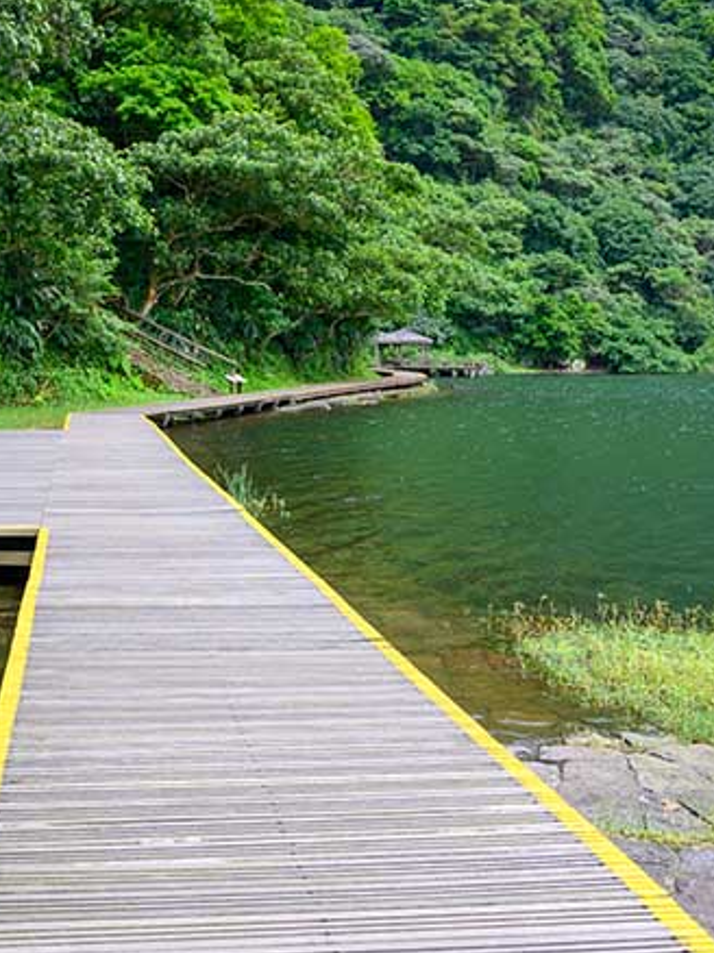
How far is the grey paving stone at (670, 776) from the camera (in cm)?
500.8
